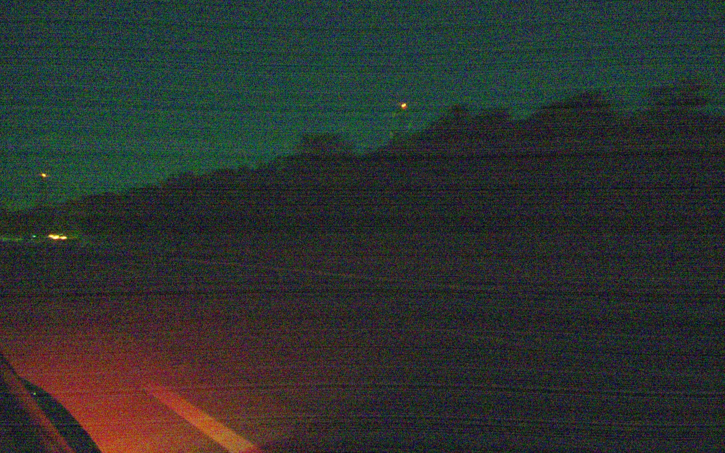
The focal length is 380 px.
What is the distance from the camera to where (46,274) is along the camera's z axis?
13.1 m

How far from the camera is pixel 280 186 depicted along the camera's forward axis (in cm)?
5631

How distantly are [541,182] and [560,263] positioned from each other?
30086mm

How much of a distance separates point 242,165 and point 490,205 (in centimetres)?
4208

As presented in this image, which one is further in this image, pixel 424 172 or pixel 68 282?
pixel 424 172

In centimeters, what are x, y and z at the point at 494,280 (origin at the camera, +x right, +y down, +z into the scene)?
(352, 138, 966)

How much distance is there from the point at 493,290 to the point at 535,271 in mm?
1516

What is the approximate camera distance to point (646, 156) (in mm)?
48759

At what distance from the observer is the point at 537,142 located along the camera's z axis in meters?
34.9

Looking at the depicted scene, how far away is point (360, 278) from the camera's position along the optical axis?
10605 mm

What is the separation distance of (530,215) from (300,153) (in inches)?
1313

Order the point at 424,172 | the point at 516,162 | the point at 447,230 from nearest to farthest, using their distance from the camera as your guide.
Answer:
the point at 516,162, the point at 447,230, the point at 424,172

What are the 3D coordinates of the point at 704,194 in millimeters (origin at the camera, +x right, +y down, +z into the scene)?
(27564, -2328, 29855)

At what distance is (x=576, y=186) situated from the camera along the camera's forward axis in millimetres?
31589

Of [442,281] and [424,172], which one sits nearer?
[442,281]

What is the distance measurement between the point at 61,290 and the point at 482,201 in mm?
34608

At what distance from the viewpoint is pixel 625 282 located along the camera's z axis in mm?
7931

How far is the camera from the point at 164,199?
7634 centimetres

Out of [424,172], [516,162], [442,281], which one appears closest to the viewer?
[442,281]

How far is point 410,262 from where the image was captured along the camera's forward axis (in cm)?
1154

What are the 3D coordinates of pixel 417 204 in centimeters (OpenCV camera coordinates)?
(688, -232, 4265)

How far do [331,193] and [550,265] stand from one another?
41.7m

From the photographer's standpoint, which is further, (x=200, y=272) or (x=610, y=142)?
(x=610, y=142)
